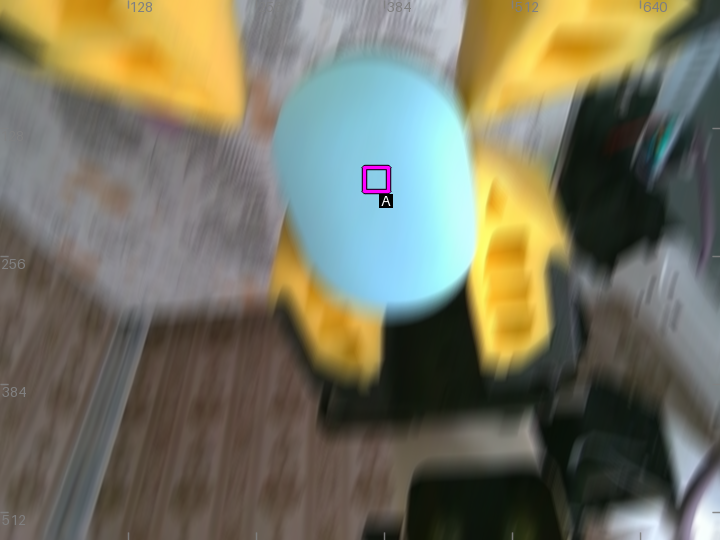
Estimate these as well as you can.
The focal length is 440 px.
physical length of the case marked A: 6 centimetres
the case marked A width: 4 centimetres
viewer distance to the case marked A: 9 centimetres
